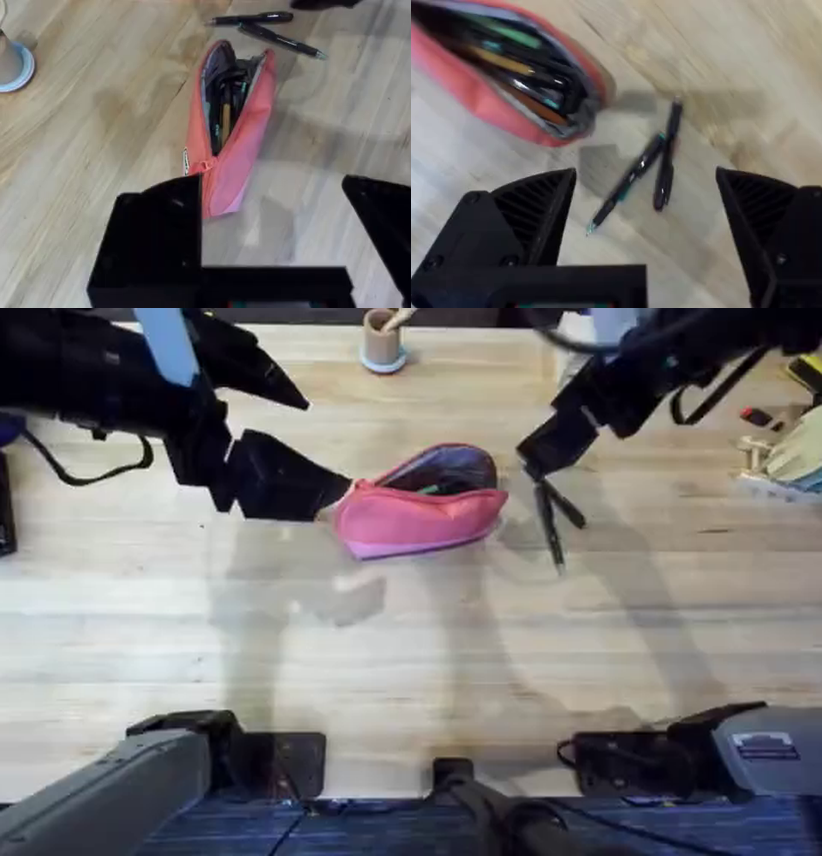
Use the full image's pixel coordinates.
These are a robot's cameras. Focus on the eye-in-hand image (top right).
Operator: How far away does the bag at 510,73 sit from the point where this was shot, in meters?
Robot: 0.315 m
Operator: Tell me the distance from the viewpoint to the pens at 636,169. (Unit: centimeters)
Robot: 35.5 cm
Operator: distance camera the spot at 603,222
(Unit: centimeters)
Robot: 37.4 cm
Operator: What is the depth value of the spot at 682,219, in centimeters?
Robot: 37.0 cm
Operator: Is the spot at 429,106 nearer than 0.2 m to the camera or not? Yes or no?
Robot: No
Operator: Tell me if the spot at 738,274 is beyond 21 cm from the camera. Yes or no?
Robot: Yes
